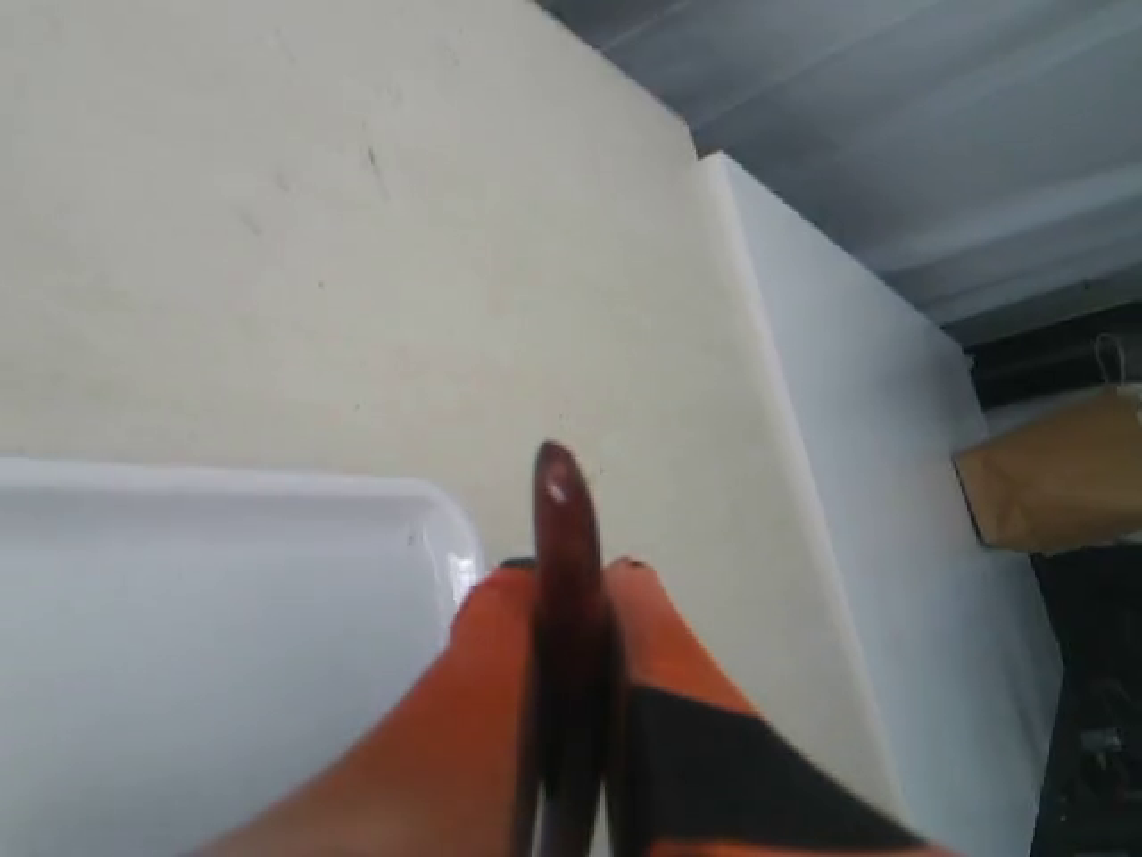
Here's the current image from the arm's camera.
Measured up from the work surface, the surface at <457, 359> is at 0mm.
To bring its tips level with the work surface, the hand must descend 135mm.
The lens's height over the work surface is 203mm.
